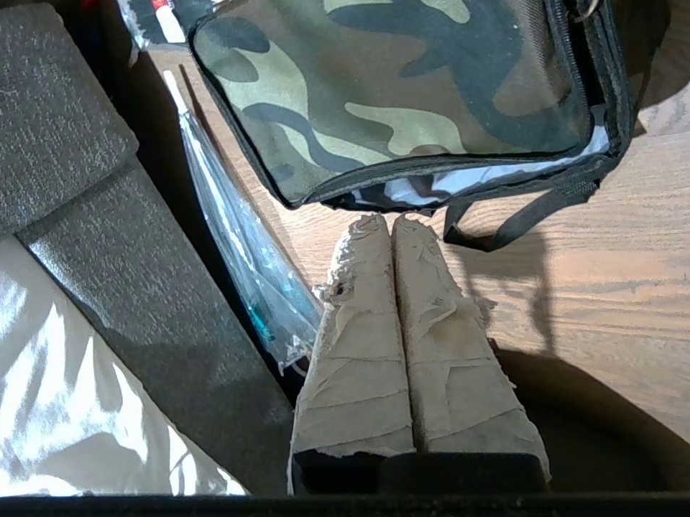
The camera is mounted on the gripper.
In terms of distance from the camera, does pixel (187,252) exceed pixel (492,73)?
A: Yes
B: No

A

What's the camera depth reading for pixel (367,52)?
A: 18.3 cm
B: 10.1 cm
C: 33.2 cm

C

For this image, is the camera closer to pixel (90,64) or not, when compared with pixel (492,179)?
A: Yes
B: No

B

